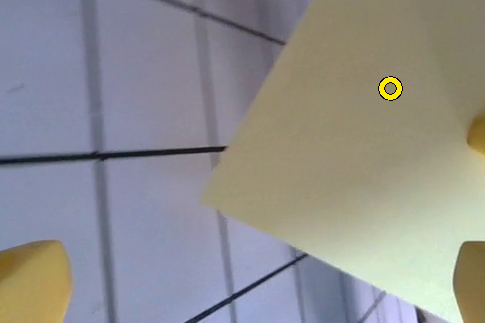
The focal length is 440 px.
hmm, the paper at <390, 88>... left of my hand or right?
Right.

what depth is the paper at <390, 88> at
8.5 in.

